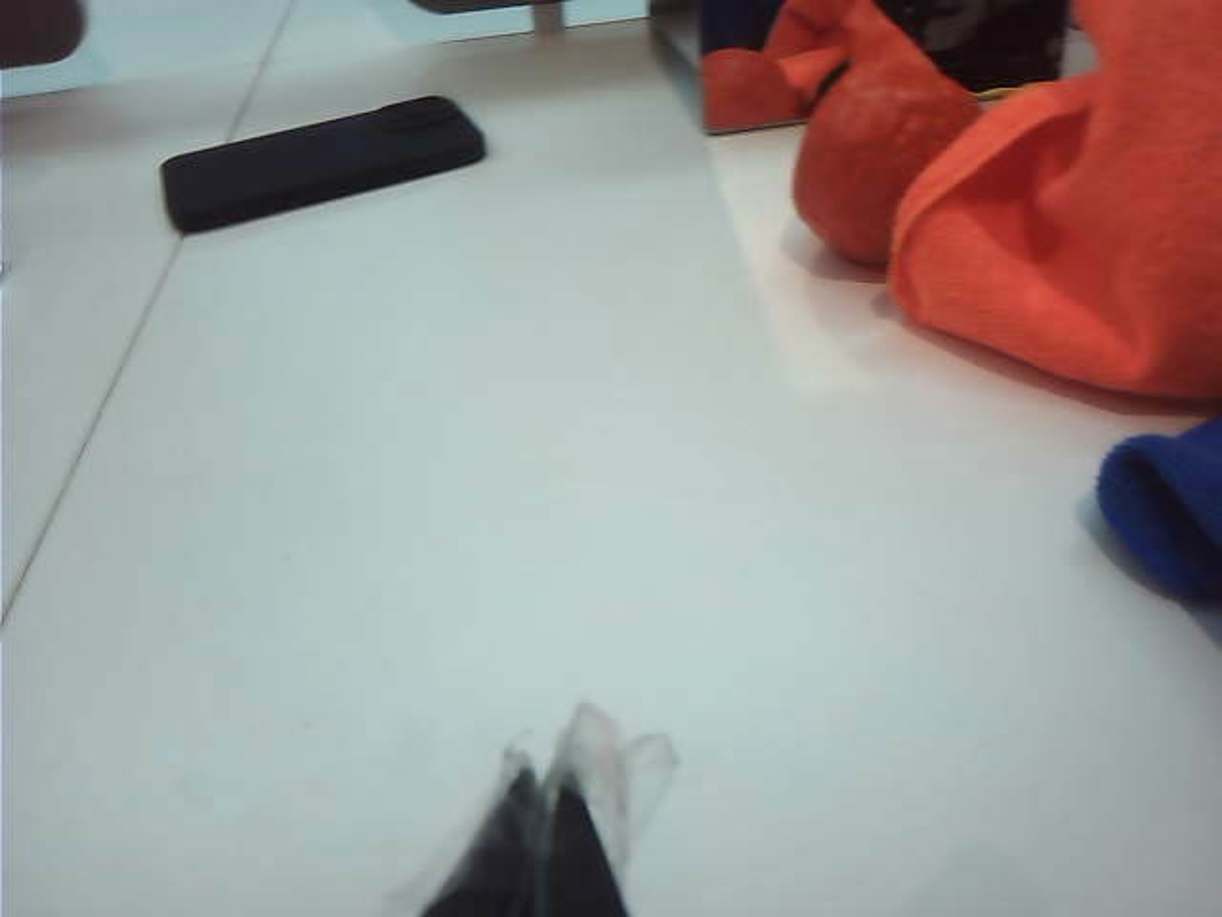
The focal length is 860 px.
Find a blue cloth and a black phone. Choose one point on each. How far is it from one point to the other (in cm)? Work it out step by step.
Blue cloth: at (1159, 482), depth ≈ 22.4 cm
Black phone: at (417, 138), depth ≈ 46.6 cm
Difference in the image plane ≈ 30.7 cm
Depth difference = 46.6 - 22.4 = 24.2 cm
Distance = sqrt(difference in the image plane^2 + depth difference^2) = sqrt(30.7^2 + 24.2^2) = 39.1 cm
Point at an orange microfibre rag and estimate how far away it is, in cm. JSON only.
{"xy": [1058, 239], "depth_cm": 29.3}
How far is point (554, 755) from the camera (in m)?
0.203
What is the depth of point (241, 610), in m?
0.246
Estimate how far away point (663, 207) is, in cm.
40.8
